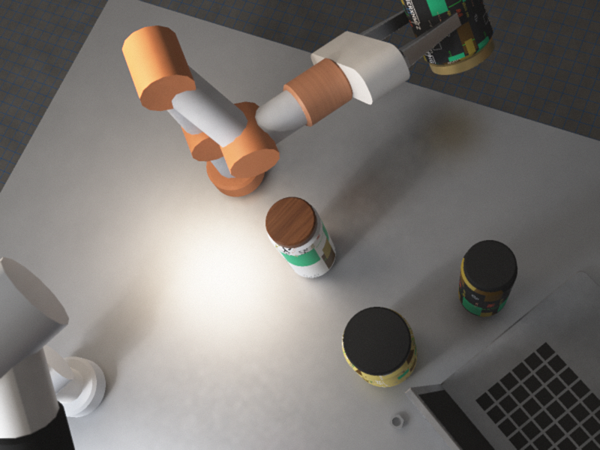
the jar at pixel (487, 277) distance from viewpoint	77 centimetres
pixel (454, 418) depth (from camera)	76 centimetres
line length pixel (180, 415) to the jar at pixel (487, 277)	44 centimetres
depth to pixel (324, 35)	201 centimetres
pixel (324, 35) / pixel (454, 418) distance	146 centimetres
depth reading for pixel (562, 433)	83 centimetres
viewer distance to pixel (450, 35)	83 centimetres
